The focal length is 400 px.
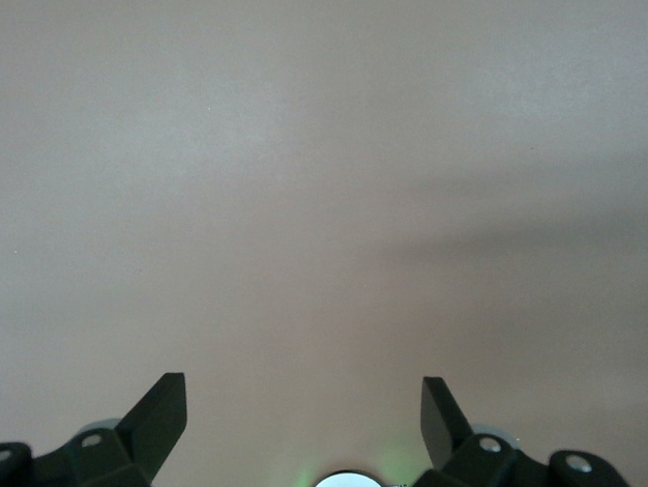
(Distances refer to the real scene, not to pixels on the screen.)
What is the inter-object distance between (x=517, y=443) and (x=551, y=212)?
1.321 ft

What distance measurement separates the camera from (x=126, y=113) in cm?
58.0

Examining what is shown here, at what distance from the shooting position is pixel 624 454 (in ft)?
2.231

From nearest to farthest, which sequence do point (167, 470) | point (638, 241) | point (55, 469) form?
point (55, 469) < point (638, 241) < point (167, 470)

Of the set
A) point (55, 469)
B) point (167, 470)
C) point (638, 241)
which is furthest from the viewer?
point (167, 470)

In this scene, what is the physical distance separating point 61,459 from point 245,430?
0.651 meters

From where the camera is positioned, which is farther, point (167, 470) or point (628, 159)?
point (167, 470)

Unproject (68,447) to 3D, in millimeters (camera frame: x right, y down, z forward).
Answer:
(-65, 52, 102)

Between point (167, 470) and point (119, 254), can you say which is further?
point (167, 470)

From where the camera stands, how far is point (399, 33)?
21.51 inches

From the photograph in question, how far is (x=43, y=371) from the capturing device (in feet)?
2.216

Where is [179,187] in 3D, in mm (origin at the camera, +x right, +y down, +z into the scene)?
(-215, -84, 601)

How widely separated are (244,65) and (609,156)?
1.768 feet

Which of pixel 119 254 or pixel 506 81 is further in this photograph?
pixel 119 254

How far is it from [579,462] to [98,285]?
68.8cm

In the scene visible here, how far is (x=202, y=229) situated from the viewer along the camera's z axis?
61.4 cm

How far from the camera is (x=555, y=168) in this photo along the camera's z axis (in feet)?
1.901

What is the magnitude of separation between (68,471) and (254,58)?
558 mm

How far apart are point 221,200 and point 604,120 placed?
56.6cm

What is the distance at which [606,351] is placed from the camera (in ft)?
2.098

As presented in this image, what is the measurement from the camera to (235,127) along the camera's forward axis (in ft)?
1.904

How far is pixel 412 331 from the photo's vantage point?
64.1cm

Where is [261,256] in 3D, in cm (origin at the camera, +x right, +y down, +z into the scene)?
(-9.6, 2.0, 62.1)
